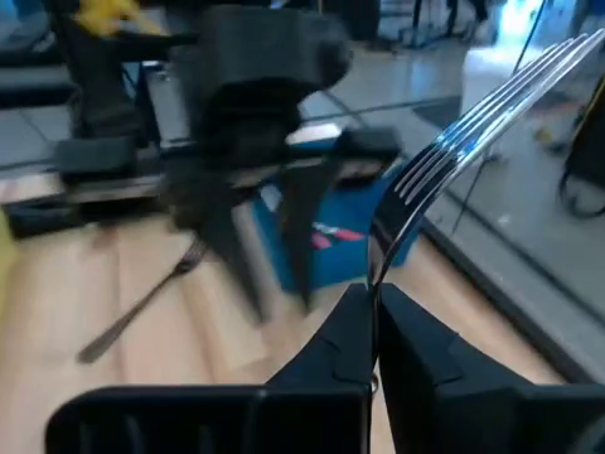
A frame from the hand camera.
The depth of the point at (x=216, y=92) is 187 millimetres.
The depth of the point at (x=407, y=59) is 4086 millimetres.
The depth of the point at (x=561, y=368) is 376 millimetres.
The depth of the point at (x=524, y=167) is 2325 millimetres.
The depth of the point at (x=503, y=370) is 61 millimetres.
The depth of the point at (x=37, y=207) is 606 millimetres.
